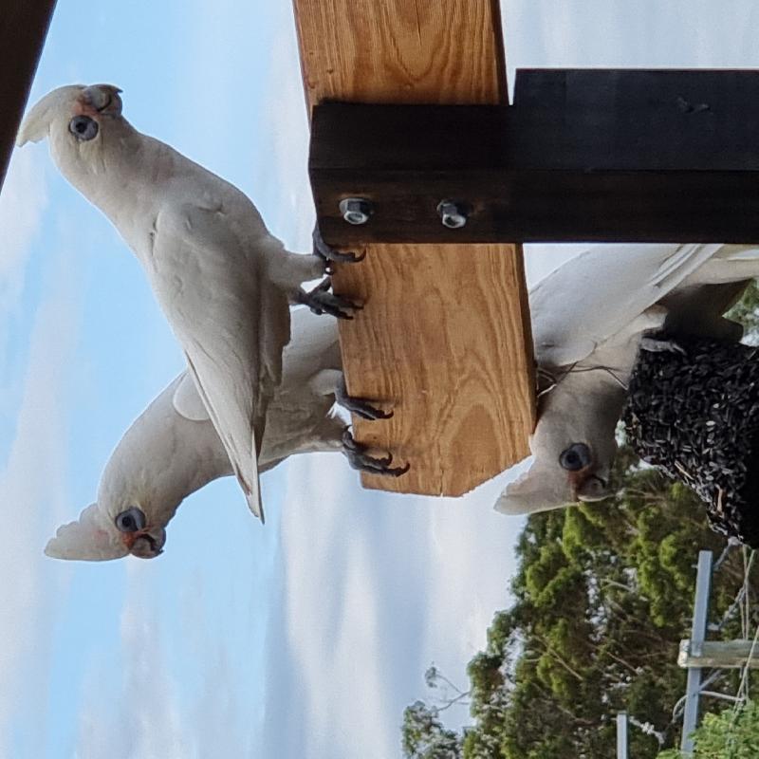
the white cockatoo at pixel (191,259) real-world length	36.0 centimeters.
